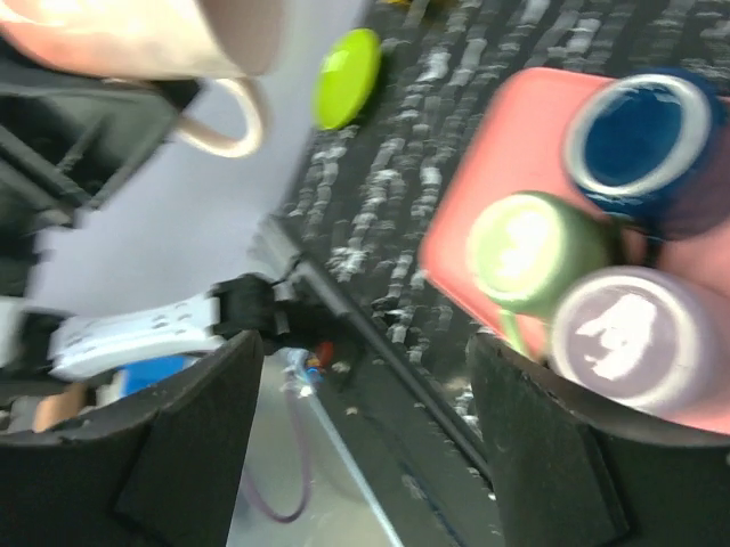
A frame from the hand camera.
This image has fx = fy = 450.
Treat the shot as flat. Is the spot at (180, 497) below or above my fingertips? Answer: In the shot, the spot at (180, 497) is below the fingertips.
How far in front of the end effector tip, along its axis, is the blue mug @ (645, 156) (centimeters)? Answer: Around 12.7 cm forward.
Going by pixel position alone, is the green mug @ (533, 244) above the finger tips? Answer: Yep.
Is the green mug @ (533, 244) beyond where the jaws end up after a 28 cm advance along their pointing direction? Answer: nope
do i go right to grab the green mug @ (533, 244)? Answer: yep
